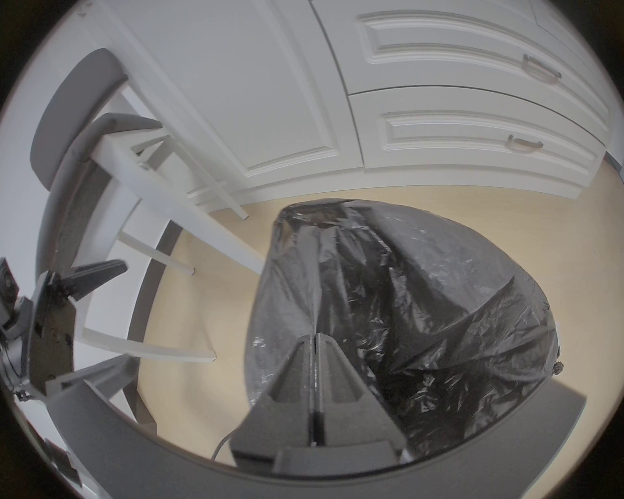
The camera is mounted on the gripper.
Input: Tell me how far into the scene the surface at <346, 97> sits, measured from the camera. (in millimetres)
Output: 241
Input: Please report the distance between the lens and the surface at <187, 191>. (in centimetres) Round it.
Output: 60
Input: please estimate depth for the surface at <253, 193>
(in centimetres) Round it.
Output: 57
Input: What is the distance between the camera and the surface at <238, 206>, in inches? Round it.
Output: 22
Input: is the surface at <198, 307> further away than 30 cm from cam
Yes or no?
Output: Yes.
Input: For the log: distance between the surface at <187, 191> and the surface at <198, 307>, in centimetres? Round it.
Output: 49
